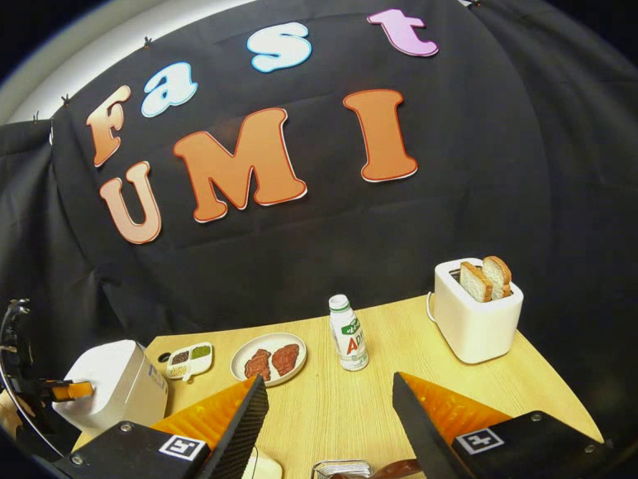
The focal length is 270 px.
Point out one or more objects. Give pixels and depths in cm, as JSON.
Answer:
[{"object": "small divided dish", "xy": [187, 361], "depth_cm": 63.2}, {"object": "wooden table", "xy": [338, 422], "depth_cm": 34.5}, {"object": "small bottle", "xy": [348, 332], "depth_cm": 44.8}, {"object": "cooker", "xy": [119, 380], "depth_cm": 33.3}]

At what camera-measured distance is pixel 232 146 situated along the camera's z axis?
0.736 meters

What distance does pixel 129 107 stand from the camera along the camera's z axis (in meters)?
0.688

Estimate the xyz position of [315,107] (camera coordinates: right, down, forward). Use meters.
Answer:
(-0.012, -0.441, 0.698)

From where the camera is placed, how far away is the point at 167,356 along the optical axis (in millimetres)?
694

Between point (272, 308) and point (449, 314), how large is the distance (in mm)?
627

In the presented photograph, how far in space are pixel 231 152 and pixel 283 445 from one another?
834 mm

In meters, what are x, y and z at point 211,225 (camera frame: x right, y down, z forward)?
(-0.352, -0.057, 0.823)

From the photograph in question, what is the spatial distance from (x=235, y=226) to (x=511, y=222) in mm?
939

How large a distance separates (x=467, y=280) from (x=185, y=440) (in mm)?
508

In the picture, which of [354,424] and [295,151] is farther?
[295,151]

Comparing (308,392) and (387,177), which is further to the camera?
(387,177)

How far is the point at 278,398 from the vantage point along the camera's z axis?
1.436 ft

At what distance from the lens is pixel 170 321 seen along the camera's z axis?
1010 millimetres

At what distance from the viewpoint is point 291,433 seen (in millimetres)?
336

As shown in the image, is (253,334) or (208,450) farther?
(253,334)

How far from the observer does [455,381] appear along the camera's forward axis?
1.180 ft

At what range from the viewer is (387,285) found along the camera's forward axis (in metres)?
0.865
